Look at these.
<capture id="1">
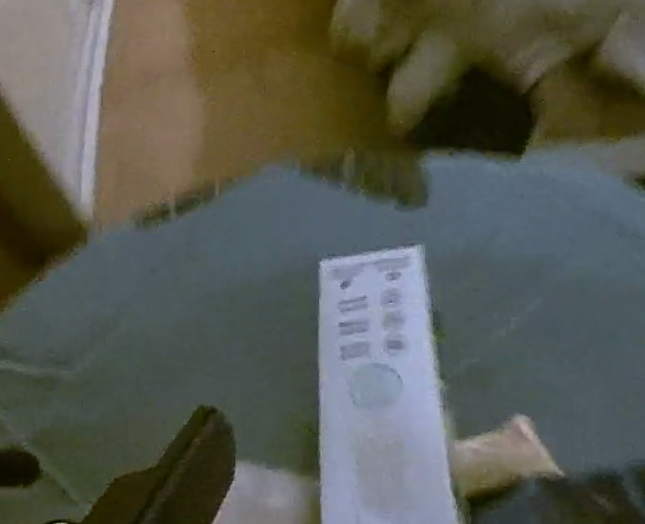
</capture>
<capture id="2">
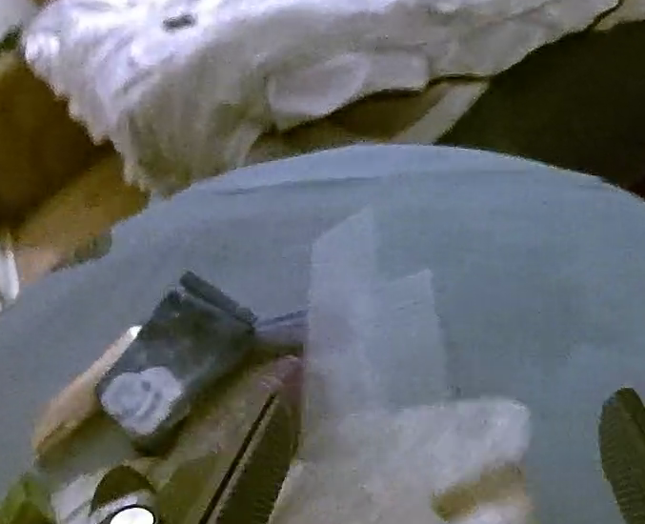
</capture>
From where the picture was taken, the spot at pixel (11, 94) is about 1819 mm away.
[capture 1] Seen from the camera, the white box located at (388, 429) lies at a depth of 177 mm.
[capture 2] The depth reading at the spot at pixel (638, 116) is 717 mm.
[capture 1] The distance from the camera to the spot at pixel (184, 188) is 1044 mm.
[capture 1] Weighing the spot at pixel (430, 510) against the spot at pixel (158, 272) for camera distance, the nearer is the spot at pixel (430, 510).
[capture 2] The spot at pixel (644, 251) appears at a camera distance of 225 mm.
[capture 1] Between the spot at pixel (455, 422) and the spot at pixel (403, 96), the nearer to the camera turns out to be the spot at pixel (455, 422).
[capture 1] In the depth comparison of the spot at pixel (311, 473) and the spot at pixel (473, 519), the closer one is the spot at pixel (473, 519).
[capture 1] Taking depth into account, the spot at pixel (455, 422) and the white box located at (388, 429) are 68 mm apart.
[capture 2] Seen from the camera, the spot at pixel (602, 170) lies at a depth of 702 mm.
